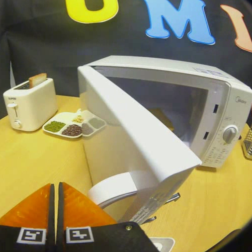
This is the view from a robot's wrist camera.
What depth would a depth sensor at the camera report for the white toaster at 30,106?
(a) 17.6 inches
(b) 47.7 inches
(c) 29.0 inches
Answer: a
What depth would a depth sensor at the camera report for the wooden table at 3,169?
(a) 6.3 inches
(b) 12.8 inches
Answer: b
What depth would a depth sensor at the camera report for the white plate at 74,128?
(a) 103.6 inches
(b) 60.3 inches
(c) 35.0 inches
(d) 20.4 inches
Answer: d
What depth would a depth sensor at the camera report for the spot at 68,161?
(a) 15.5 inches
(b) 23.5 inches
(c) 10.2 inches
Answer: a
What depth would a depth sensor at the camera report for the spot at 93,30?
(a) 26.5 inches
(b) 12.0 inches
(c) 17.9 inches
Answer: a
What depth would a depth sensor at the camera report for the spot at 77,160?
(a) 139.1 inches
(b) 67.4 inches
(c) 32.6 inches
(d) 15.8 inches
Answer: d
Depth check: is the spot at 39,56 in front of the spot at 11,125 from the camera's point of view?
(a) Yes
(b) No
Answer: b
